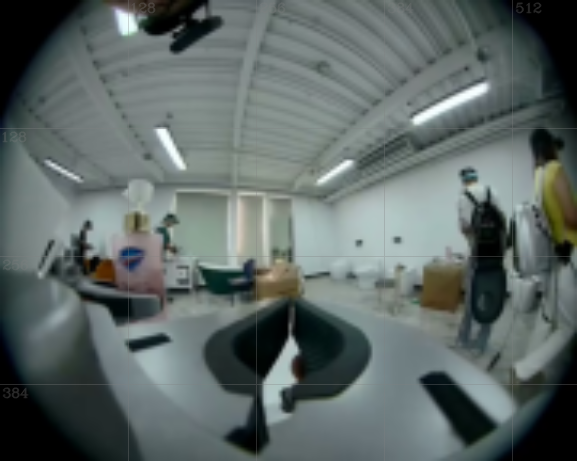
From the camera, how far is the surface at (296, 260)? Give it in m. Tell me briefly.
Estimated at 4.39 meters.
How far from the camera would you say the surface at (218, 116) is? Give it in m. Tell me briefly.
It's about 1.55 meters away.
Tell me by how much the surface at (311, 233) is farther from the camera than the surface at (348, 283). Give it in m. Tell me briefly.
Roughly 1.20 meters farther from the camera.
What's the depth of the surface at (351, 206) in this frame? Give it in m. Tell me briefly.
I'd estimate 4.15 meters.
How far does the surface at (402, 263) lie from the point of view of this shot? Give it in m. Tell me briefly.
Approximately 2.67 meters.
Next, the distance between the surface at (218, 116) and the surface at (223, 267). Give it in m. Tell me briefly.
Looks like 3.03 meters.
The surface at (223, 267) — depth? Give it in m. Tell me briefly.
Maybe 3.02 meters.
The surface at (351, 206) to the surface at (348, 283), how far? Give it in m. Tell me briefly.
Estimated: 2.37 meters.
